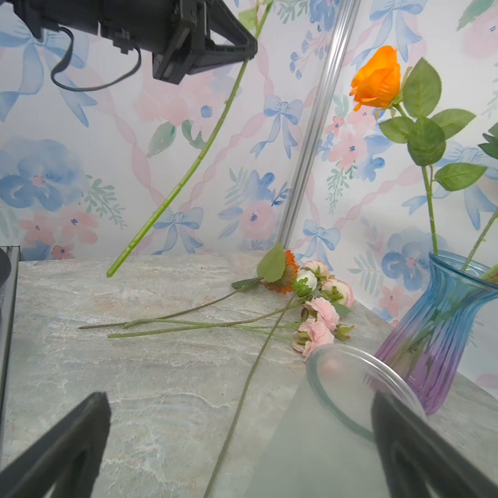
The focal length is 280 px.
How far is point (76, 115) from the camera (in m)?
0.538
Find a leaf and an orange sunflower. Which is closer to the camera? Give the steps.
Leaf: at (426, 137), depth ≈ 35.6 cm
Orange sunflower: at (282, 286), depth ≈ 65.5 cm
Depths: 35.6 < 65.5
Closer: leaf
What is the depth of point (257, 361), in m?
0.438
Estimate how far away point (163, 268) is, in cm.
64.0
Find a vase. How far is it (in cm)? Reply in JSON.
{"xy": [421, 350], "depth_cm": 41.0}
